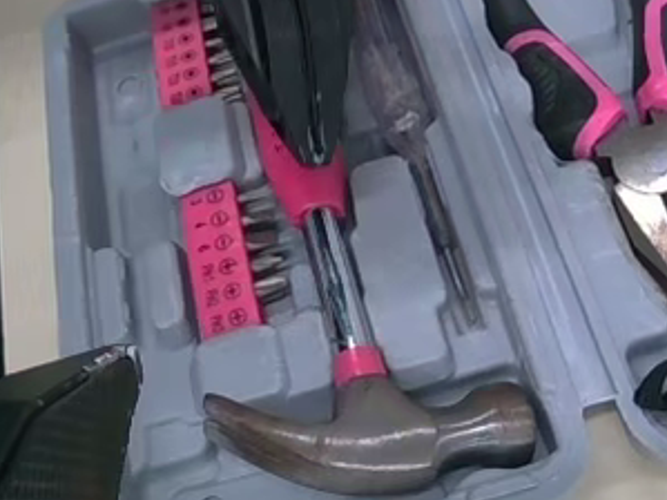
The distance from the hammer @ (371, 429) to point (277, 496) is 1.1 in.
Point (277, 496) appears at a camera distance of 8.1 in.
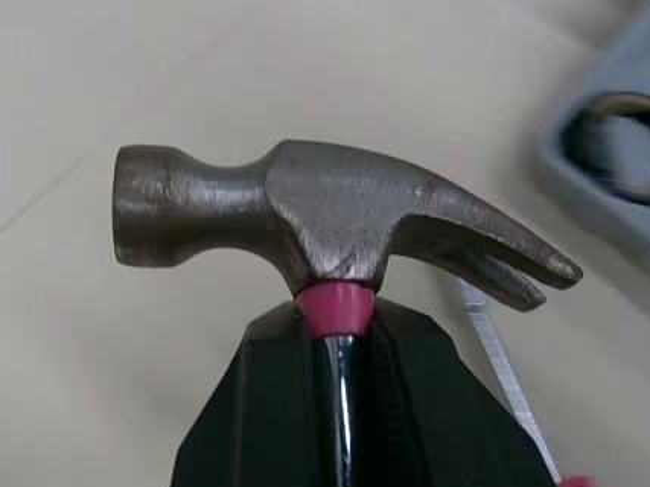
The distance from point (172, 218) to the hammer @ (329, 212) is 0.9 in.
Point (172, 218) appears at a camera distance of 3.6 in.
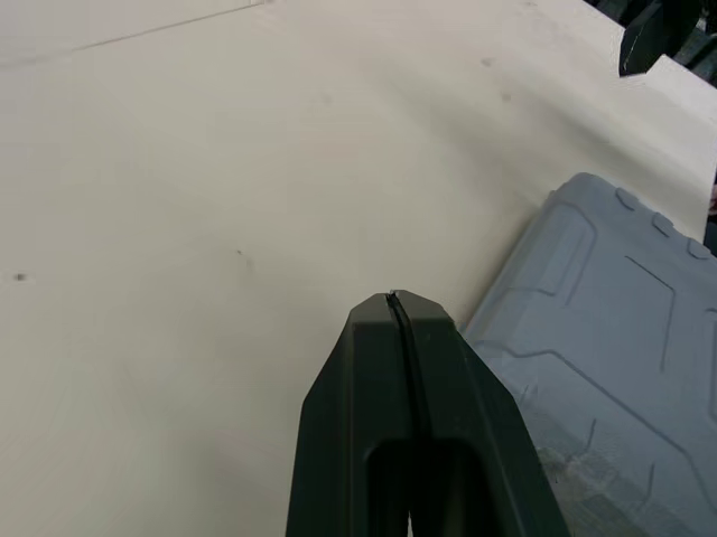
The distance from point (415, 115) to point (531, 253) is 5.1 in.
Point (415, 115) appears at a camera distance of 11.7 in.
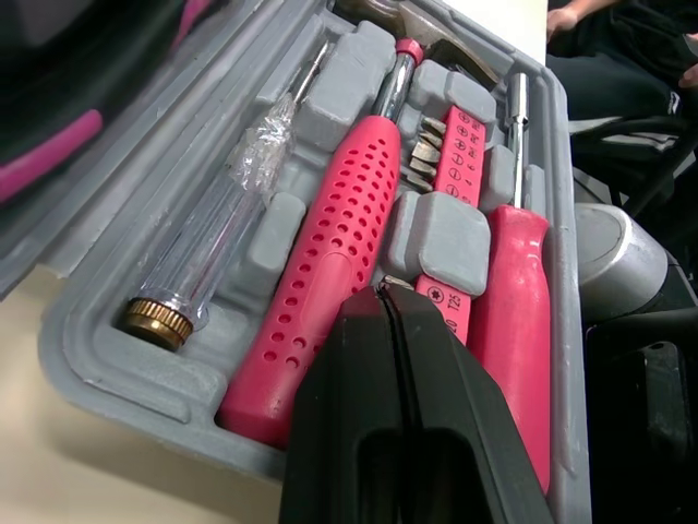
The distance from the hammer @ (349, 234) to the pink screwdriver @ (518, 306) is 1.9 in.
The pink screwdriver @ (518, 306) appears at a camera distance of 4.5 in.
